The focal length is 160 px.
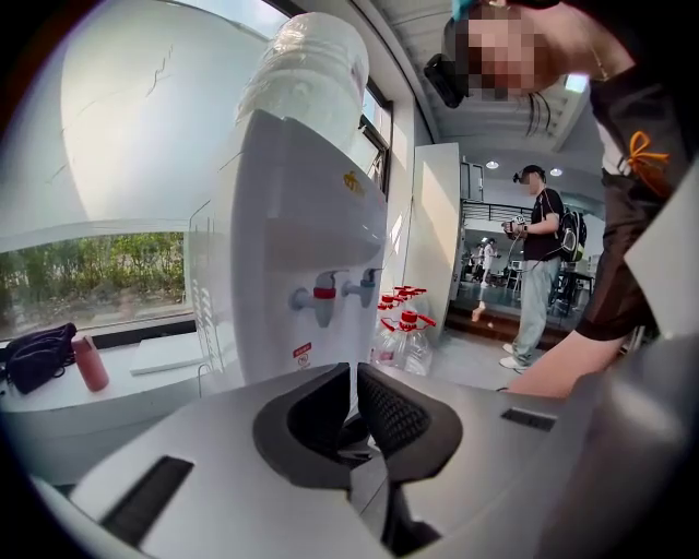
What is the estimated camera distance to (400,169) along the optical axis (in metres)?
1.406

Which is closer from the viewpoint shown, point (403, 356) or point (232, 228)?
point (232, 228)

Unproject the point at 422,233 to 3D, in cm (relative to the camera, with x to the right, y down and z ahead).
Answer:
(62.1, -43.3, 136.2)

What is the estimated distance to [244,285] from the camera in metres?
0.114

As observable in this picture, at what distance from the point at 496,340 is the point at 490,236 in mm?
4712

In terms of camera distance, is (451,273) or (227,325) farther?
(451,273)

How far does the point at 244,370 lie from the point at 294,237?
0.421 feet

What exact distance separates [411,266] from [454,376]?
956 millimetres

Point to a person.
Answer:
(536, 257)

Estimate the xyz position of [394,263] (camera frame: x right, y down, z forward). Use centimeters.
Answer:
(40.7, -17.4, 152.7)

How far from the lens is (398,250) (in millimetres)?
1497

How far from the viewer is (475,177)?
1.263 m

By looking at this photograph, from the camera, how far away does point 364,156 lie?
128.0cm

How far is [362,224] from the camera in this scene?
244mm

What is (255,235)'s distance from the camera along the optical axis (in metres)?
0.113

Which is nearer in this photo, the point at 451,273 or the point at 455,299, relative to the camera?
the point at 451,273

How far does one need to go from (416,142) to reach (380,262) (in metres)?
1.848

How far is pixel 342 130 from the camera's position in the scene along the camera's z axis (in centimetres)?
23.4
